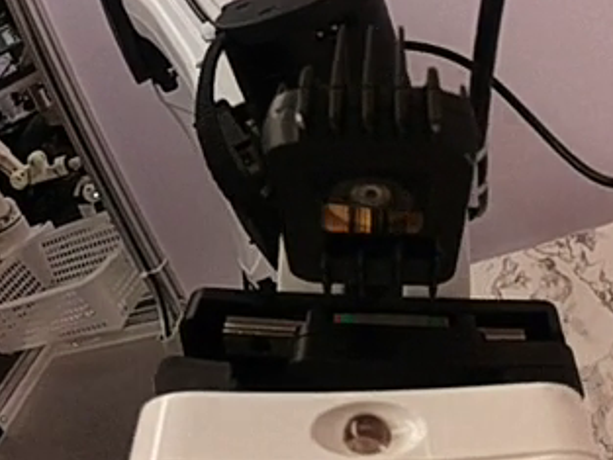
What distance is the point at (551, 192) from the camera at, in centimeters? 74.5 centimeters.
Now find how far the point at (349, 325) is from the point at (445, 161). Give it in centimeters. 6.7 centimeters.
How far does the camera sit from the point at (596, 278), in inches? 25.1 inches.
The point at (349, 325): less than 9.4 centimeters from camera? No.
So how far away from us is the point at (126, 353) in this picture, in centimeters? 87.0 centimeters.
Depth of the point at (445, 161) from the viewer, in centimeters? 11.2 centimeters.
